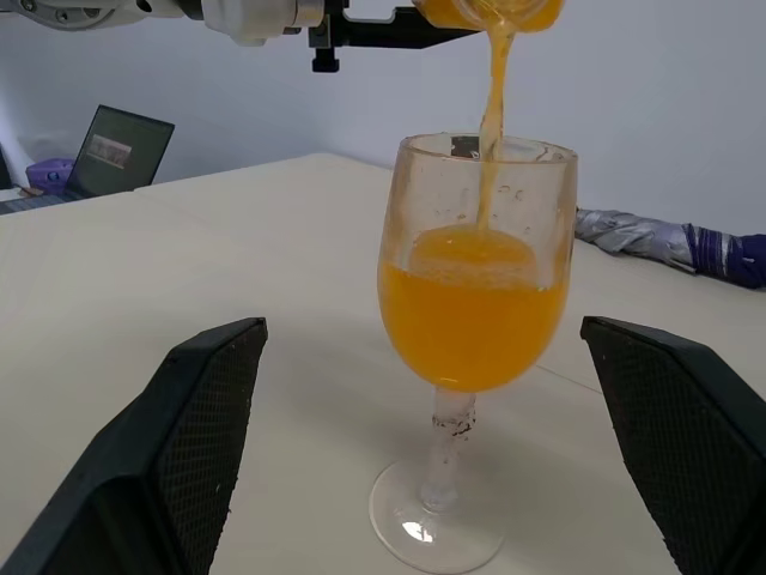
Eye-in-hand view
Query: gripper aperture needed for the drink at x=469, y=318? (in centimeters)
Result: approximately 6.0 centimeters
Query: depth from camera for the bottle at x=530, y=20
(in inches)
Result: approximately 6.7 inches
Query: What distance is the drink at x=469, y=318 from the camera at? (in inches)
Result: approximately 6.1 inches
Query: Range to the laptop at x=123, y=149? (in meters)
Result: approximately 0.908 meters
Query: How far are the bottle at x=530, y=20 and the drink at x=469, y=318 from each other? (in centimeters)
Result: approximately 11.1 centimeters
